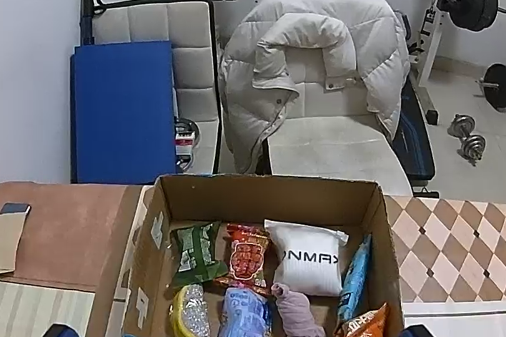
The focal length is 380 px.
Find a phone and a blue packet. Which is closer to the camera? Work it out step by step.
Phone: at (15, 208), depth ≈ 66.5 cm
Blue packet: at (246, 319), depth ≈ 49.1 cm
Depths: 49.1 < 66.5
Closer: blue packet
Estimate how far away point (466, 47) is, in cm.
202.0
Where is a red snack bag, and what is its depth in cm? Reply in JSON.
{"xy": [249, 259], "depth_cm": 55.3}
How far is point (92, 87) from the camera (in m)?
1.008
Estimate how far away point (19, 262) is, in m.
0.600
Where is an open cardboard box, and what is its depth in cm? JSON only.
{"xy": [386, 266], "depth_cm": 48.8}
